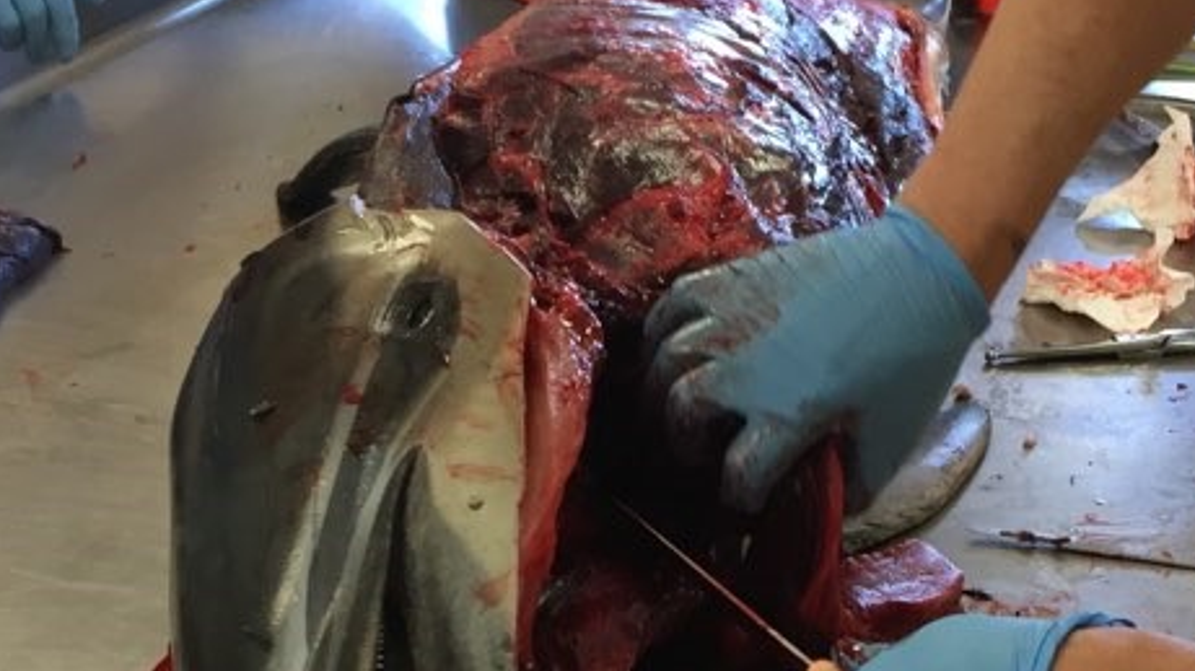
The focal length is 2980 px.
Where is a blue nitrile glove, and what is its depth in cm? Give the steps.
Pixel: (815, 351)
Endpoints: (667, 408), (978, 288)
Span in the image = sqrt((978 - 667)^2 + (408 - 288)^2) = 333 px
Real span ≈ 17.6 cm
Depth = focal length * real span / span in the image = 2980 * 17.6 / 333 = 157.5 cm
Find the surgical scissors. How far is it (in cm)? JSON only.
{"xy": [1185, 343], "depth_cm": 196.7}
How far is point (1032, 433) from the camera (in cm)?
188.0
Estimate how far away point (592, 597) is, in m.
1.501
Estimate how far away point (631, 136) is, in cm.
169.3
